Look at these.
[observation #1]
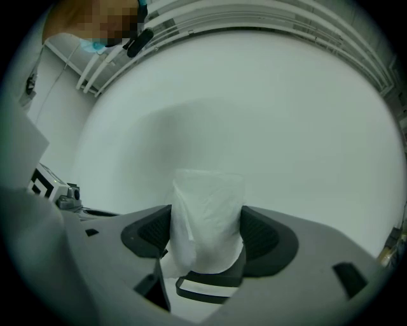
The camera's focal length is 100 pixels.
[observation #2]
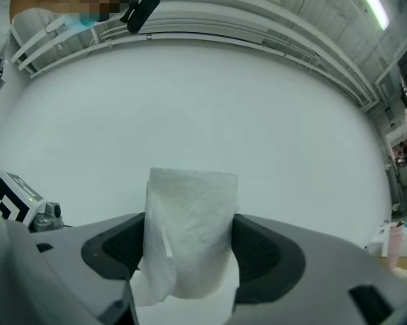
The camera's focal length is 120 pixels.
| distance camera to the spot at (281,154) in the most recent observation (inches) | 21.4 |
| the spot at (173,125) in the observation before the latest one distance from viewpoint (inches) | 9.8 |
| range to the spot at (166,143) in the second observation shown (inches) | 18.3 |
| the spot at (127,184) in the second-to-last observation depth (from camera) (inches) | 9.6 |
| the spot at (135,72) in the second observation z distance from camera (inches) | 23.6 |
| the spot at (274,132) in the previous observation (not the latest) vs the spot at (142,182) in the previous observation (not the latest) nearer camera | spot at (274,132) in the previous observation (not the latest) |
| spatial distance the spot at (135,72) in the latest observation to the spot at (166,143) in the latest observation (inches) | 23.9 |
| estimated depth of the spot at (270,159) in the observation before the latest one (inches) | 6.7 |
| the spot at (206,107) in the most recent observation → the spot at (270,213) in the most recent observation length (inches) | 21.5 |
